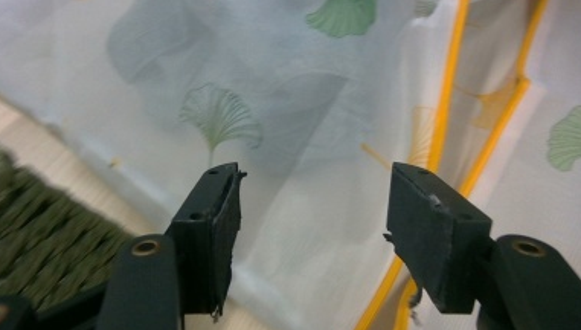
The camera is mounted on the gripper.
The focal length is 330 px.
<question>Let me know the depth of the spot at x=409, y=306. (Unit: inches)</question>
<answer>It's 6.4 in away.</answer>
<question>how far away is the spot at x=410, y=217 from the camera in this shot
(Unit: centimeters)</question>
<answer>It's about 8.9 cm away.</answer>
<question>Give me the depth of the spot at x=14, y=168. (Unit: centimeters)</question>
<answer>About 9.9 cm.</answer>
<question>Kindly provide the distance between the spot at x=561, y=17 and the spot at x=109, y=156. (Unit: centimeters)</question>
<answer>It's about 37.6 cm.</answer>
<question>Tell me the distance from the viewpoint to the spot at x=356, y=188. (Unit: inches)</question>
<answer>I'd say 8.1 in.</answer>
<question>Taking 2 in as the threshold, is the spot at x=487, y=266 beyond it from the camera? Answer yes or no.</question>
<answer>Yes.</answer>
